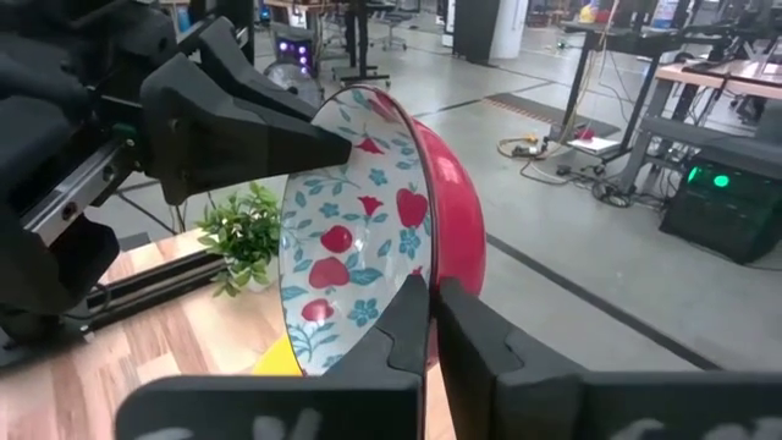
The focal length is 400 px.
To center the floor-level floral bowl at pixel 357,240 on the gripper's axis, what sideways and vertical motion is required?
2.8 cm to the left; 2.1 cm down
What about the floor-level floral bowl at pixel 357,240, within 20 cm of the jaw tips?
yes
